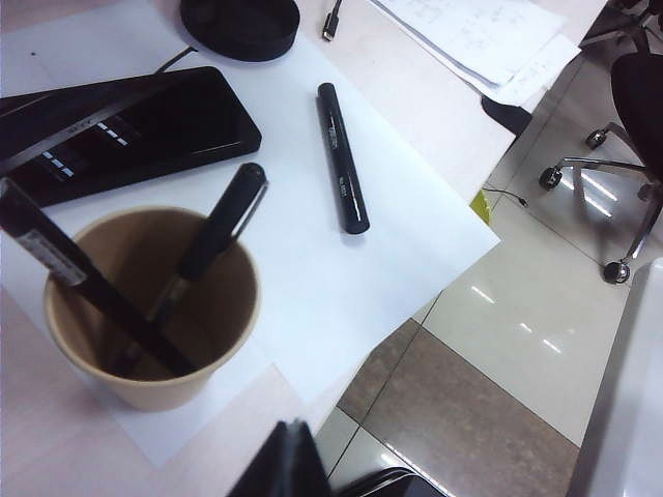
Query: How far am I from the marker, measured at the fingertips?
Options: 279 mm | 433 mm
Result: 279 mm
